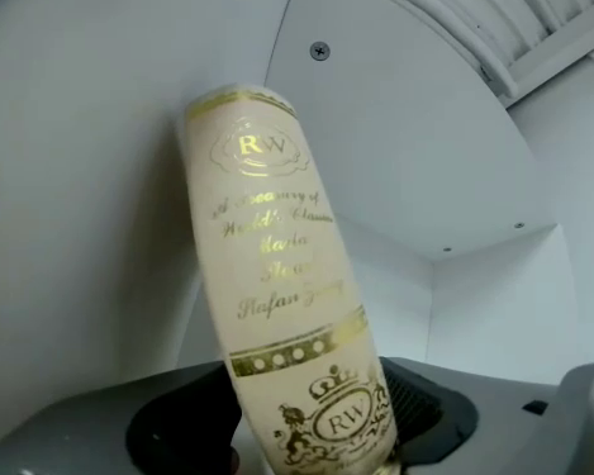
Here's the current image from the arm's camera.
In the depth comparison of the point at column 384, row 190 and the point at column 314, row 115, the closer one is the point at column 314, row 115.
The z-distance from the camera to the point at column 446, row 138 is 138 millimeters.
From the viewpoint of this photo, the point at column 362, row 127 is 163 millimeters away.
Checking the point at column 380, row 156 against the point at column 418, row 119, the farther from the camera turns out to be the point at column 380, row 156.
